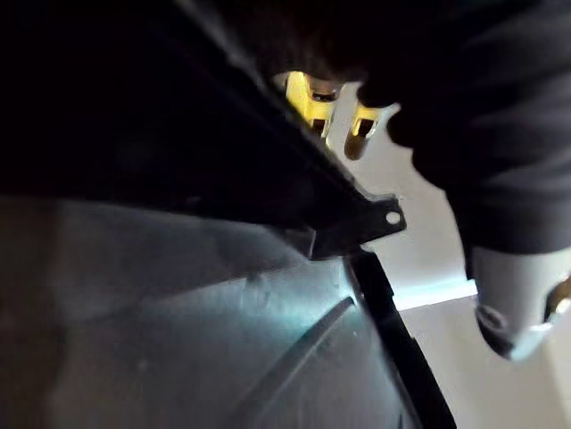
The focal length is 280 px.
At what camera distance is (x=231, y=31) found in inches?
1.68

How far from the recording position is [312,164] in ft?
0.213

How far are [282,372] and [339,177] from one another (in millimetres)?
61

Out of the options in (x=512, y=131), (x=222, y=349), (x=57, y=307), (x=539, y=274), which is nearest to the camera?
(x=57, y=307)

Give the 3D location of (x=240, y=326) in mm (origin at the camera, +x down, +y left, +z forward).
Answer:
(24, 13, 71)

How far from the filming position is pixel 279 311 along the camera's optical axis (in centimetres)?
9.4

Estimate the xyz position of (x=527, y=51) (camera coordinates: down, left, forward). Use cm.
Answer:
(-4.3, -5.6, 6.6)

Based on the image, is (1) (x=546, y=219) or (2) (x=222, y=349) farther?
(1) (x=546, y=219)

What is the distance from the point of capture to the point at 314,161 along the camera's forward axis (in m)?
0.064

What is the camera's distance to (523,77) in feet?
0.246

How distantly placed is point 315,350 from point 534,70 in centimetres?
10.8

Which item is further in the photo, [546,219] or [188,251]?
[546,219]

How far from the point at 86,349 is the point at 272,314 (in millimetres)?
56

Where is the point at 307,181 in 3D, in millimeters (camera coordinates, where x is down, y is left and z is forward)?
(-12, -4, 69)

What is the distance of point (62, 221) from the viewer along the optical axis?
3.9cm

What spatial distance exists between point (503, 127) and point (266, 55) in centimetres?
7.7

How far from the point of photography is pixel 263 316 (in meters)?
0.083

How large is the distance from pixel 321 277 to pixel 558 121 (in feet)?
0.315

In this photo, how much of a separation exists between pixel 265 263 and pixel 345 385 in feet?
0.295

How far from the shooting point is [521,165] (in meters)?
0.098

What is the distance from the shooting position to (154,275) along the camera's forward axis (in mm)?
53

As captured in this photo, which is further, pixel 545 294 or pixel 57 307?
pixel 545 294

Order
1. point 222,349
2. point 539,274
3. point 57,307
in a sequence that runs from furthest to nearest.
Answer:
point 539,274 → point 222,349 → point 57,307
